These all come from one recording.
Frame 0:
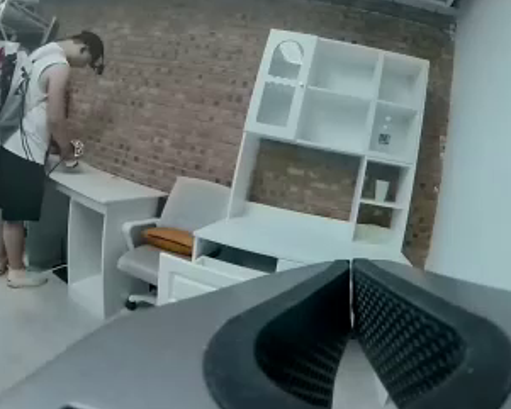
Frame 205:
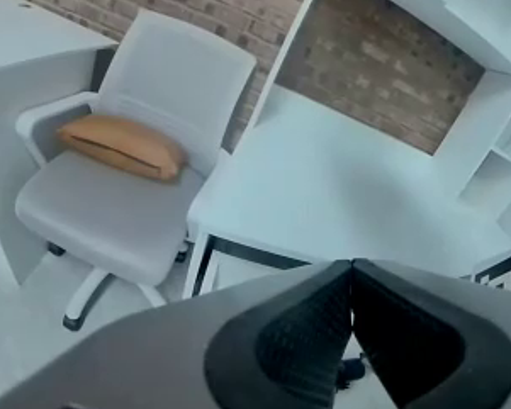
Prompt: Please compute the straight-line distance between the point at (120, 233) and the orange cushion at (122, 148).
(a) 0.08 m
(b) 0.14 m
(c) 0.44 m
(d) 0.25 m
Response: d

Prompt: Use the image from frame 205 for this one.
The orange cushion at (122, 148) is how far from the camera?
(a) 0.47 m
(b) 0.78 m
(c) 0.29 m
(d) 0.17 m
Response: b

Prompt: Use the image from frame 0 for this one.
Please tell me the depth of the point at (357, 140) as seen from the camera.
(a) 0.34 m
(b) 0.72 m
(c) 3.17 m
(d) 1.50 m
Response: d

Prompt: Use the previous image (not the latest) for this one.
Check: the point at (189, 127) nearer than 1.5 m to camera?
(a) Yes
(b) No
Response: b

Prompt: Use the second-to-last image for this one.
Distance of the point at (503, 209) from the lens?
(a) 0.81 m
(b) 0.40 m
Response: a

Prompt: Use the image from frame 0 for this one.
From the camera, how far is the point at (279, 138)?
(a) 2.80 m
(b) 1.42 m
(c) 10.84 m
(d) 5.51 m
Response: b

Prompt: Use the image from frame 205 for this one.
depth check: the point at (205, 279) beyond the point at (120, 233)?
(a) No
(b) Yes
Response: a

